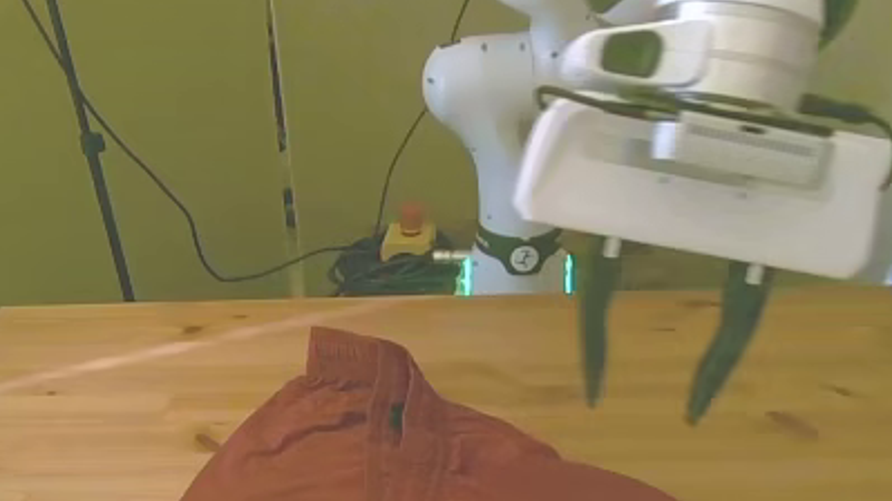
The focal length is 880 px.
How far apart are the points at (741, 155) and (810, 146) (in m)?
0.037
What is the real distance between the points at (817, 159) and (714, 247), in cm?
7.0
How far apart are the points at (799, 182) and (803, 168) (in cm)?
0.7
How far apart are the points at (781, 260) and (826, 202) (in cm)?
3.8
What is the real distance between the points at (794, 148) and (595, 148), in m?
0.106
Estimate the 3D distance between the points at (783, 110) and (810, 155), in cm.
3.2
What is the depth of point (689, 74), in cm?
44.6
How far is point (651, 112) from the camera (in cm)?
46.3
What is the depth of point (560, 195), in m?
0.482
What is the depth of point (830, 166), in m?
0.474
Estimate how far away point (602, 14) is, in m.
0.542
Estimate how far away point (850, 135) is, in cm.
48.4
